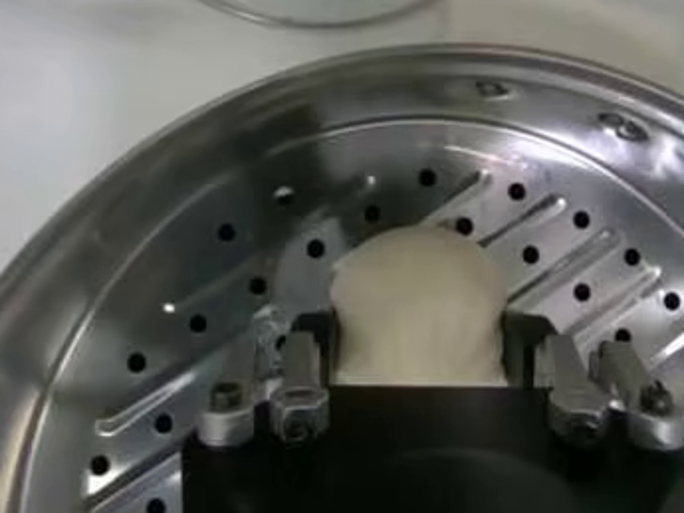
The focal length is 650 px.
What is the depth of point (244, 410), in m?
0.146
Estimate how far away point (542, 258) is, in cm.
24.8
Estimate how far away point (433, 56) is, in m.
0.180
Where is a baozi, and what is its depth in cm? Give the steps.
Location: (417, 315)
Opposite edges: (334, 305), (504, 305)
Apparent size = 504 - 334 = 170 px
Actual size: about 6.1 cm
Depth = focal length * actual size / apparent size = 650 * 6.1 / 170 = 23.3 cm
